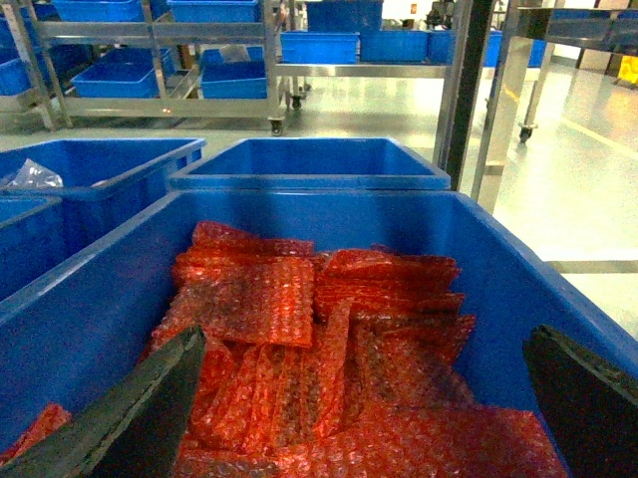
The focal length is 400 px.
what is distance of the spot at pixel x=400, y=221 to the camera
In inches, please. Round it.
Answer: 19
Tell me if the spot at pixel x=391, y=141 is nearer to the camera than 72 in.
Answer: yes
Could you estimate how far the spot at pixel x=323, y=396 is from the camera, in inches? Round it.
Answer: 11
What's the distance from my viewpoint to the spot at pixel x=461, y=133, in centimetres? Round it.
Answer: 73
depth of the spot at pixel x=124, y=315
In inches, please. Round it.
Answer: 13
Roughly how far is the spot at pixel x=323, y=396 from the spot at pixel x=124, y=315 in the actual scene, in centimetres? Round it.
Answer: 18
